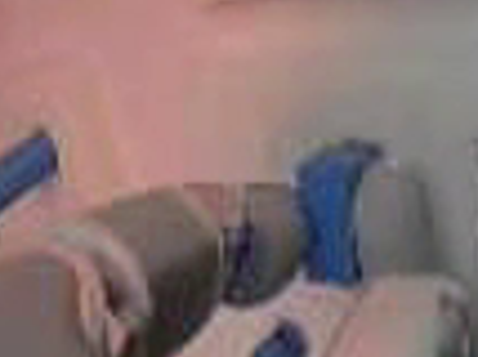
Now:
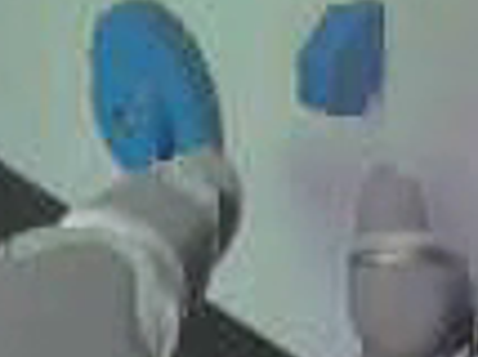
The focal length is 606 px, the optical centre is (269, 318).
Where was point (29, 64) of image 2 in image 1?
out of view
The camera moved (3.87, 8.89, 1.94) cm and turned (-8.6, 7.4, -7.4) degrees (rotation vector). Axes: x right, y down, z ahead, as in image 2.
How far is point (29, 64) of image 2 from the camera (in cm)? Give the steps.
Match in image 1: out of view, so can't triangulate
Depth by eye ≈ 28.0 cm
